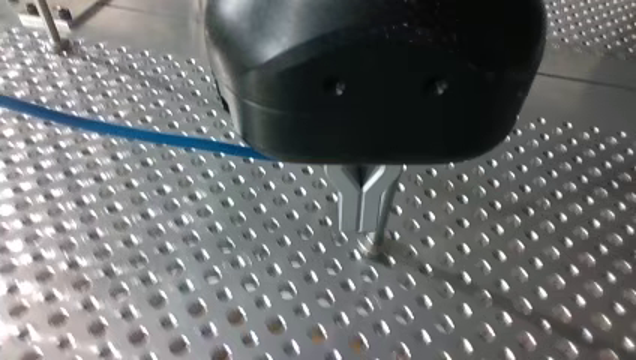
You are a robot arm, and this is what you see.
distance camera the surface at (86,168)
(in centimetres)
28.3 centimetres
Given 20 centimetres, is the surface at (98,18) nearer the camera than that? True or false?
false
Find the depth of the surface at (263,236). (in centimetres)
25.6 centimetres
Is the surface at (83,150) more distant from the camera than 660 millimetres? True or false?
false
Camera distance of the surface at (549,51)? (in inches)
16.7 inches
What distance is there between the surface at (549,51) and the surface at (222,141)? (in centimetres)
31.5 centimetres
